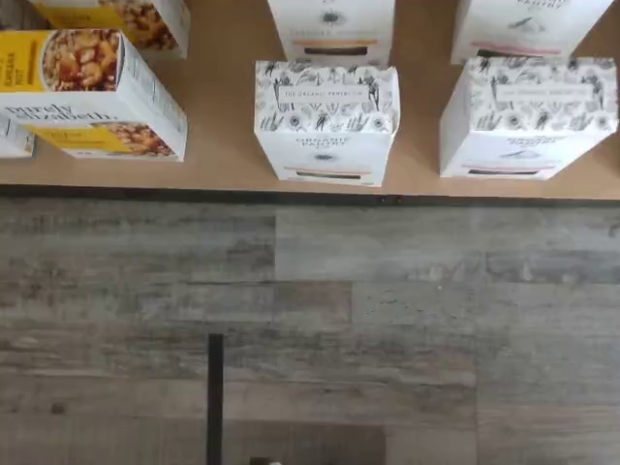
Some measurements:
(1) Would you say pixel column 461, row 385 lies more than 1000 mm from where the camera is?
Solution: Nope
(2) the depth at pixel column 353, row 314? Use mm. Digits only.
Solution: 727
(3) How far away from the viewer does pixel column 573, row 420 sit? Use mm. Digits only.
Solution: 691
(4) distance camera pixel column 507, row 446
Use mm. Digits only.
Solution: 691
